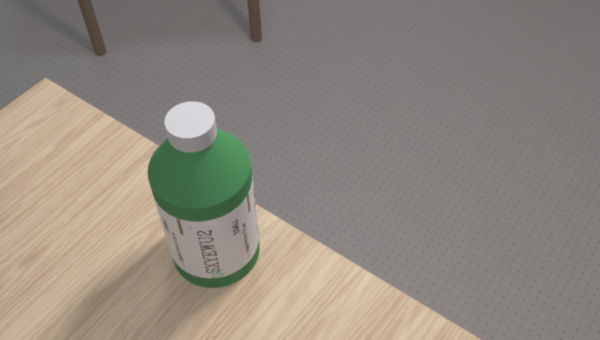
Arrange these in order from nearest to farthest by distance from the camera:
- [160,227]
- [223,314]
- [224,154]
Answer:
[224,154], [223,314], [160,227]

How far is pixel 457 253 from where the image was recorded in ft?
4.094

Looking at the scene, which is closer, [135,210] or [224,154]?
[224,154]

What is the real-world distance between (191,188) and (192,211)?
0.016m

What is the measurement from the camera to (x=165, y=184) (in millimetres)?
413

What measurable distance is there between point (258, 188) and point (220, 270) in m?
0.876

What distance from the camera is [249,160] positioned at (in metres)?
0.434

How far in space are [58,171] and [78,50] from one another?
1.144 m

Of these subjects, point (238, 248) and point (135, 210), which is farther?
point (135, 210)

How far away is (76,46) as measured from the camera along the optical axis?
1.625 m

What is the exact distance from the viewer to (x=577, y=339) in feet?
3.734

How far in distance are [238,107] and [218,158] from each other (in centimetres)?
109.4

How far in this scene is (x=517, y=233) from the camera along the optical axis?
127.4 cm

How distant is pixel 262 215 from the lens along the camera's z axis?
532 millimetres

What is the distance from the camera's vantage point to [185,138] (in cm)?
38.8

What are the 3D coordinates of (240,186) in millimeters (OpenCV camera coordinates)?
(-38, 11, 420)

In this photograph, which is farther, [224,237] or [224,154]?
[224,237]

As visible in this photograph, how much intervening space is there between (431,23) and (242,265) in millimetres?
1315

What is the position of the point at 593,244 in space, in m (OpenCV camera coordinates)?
(0.558, 0.142, 1.257)

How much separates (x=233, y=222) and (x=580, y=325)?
92.4cm

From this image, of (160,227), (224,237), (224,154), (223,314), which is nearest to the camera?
(224,154)

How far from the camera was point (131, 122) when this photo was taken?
146.4cm

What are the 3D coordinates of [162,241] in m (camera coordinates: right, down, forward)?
(-0.108, 0.056, 0.517)
